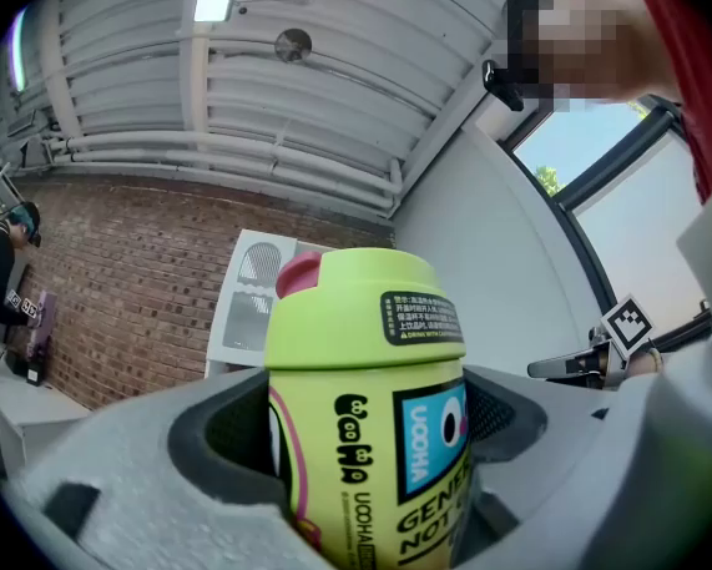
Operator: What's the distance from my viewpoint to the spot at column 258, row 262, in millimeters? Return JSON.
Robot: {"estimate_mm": 888}
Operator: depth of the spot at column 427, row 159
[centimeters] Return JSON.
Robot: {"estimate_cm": 131.3}
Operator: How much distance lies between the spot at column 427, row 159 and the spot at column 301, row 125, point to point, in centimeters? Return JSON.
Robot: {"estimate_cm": 109.4}
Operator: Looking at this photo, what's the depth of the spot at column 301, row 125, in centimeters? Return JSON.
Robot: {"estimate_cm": 123.7}
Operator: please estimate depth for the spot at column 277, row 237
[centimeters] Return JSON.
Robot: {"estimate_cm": 96.7}
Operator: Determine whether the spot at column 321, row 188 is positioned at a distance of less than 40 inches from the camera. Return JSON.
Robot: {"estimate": false}
